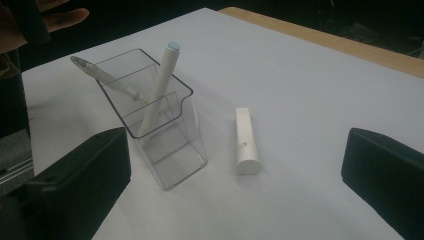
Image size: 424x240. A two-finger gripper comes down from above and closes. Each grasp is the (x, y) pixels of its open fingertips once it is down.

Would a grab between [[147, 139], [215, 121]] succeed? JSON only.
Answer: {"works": false, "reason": "slips"}

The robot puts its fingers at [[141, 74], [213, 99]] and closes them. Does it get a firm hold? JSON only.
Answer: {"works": false, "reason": "slips"}

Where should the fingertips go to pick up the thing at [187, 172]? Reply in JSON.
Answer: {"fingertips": [[85, 101], [159, 61]]}

